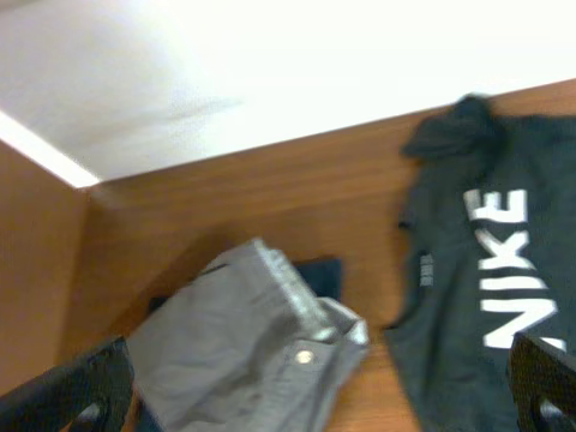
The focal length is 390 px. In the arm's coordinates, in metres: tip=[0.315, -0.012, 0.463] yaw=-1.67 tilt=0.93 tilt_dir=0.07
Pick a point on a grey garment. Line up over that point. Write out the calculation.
Grey garment: at (247, 349)
Spot straight below the gripper: (399, 398)
Gap right in the picture ≈ -0.187 m
Gap up in the picture ≈ 0.055 m
Picture right, in the arm's axes = (cos(yaw), sin(yaw)) = (cos(-1.67), sin(-1.67)) = (-0.099, -0.995)
Picture up, in the arm's axes = (-sin(yaw), cos(yaw)) = (0.995, -0.099)
Move = gap right × picture right + gap up × picture up = -0.187 × (-0.099, -0.995) + 0.055 × (0.995, -0.099) = (0.073, 0.181) m
Goal = tip + move = (0.315, -0.012) + (0.073, 0.181) = (0.388, 0.169) m
Length of the move = √(0.073² + 0.181²) = 0.195 m
Lined up to begin with (within 0.02 m)? 0.195 ≥ 0.02, so no
